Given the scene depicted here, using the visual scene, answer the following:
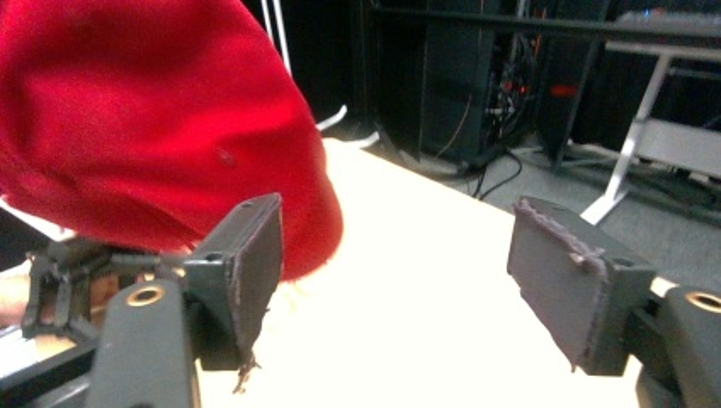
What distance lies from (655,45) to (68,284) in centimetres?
119.4

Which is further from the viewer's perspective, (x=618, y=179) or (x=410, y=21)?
(x=618, y=179)

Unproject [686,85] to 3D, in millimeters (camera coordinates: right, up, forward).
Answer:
(1326, 478, 1491)

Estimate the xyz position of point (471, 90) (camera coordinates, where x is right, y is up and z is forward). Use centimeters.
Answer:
(49.6, 49.9, 163.2)

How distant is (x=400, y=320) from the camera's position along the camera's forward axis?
0.430 meters

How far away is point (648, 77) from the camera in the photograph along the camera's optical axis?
166.1cm

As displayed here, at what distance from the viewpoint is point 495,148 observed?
1.943 m

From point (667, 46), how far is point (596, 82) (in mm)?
1078

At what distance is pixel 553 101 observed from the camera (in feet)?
5.878

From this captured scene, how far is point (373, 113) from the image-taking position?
5.774 feet

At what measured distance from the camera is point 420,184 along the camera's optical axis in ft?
2.241

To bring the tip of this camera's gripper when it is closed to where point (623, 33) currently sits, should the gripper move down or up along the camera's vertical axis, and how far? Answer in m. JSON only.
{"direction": "up", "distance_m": 0.429}

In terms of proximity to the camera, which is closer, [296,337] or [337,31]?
[296,337]

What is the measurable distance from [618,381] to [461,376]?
0.150 meters

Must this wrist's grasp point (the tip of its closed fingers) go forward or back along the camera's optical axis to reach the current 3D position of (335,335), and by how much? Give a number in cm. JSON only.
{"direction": "forward", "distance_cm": 30.4}

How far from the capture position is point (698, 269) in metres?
1.290

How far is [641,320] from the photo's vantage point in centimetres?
6.5

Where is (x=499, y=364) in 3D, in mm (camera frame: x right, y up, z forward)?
(143, -166, 379)

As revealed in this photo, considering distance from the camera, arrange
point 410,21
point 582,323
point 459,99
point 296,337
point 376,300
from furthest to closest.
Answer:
point 459,99, point 410,21, point 376,300, point 296,337, point 582,323

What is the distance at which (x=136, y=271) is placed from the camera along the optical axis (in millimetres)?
389

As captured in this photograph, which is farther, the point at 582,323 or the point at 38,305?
the point at 38,305

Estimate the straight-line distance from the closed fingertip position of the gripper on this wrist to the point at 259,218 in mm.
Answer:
42

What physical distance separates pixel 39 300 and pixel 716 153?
6.116 ft

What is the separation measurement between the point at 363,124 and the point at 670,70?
3.915ft

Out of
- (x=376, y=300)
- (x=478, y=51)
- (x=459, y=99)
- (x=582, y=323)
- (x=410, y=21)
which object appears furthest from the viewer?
(x=459, y=99)

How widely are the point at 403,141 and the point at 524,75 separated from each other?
2.478ft

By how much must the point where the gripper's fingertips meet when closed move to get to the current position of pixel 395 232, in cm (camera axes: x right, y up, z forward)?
(4.6, -3.7, 45.5)
